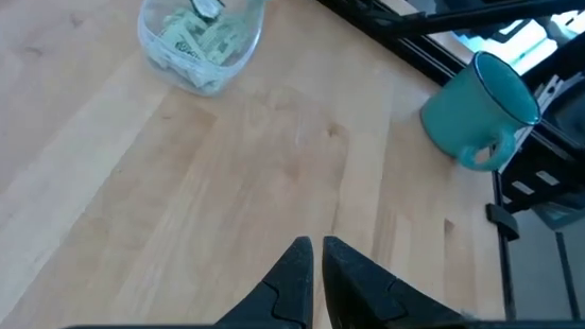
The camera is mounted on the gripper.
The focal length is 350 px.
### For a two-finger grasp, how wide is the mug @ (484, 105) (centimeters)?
About 13.3 centimeters.

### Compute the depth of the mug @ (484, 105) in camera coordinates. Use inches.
About 15.4 inches.

